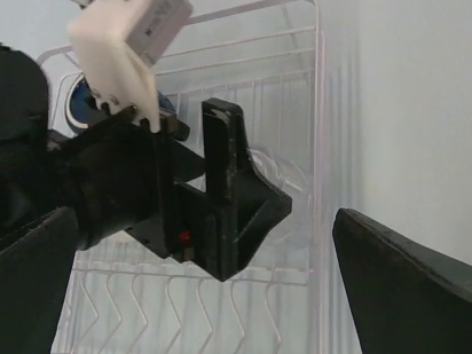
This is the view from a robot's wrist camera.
- sideways offset of the rack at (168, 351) from fingertips: 3.7 centimetres to the left
- TCP advance needed to reach the rack: 5.6 centimetres
